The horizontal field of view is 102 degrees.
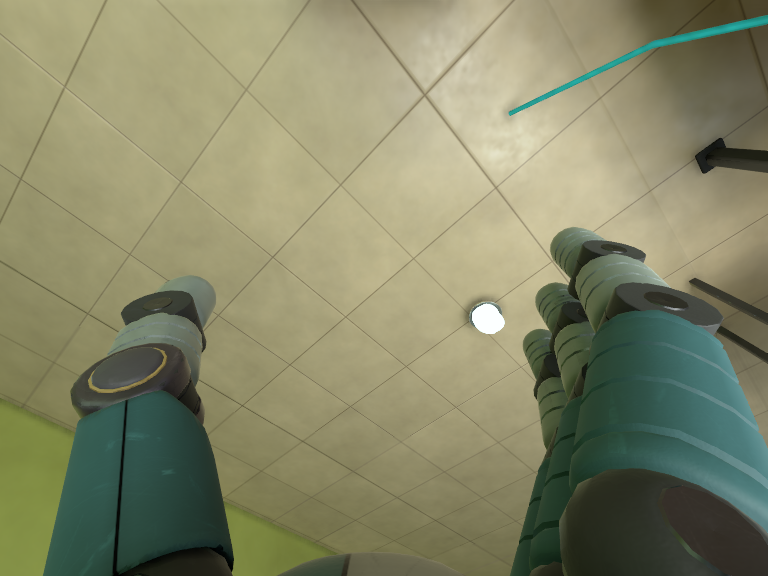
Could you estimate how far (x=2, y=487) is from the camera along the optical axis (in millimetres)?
1501

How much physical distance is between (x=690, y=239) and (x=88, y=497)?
182.7 centimetres

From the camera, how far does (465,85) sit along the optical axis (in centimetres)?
103.2

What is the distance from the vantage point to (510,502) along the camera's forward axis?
2193 mm

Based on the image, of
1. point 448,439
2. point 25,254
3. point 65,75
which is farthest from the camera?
point 448,439

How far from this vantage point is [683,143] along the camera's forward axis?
3.672ft

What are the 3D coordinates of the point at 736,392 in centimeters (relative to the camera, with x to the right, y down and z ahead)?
(7.9, 2.3, 7.0)

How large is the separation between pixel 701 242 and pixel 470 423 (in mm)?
1372

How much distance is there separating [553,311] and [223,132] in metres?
1.256

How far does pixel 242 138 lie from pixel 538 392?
1.242 metres

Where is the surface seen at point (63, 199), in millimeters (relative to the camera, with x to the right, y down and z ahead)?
(-1230, -340, 1195)

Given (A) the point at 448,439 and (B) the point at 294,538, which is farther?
(B) the point at 294,538

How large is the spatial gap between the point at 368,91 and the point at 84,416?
1.167m

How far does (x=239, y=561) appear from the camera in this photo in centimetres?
200.6

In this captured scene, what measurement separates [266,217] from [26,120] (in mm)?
835

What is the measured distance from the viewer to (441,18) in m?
0.951

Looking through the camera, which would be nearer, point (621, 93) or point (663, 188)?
point (621, 93)

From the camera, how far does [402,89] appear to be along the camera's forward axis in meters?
1.036

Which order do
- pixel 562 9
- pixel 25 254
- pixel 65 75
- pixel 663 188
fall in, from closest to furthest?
pixel 562 9
pixel 65 75
pixel 663 188
pixel 25 254

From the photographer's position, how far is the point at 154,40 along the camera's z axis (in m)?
0.970

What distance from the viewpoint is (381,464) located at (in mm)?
1979

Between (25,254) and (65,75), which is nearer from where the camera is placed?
(65,75)

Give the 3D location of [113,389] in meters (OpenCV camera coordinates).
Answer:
(-0.092, 0.035, 0.106)
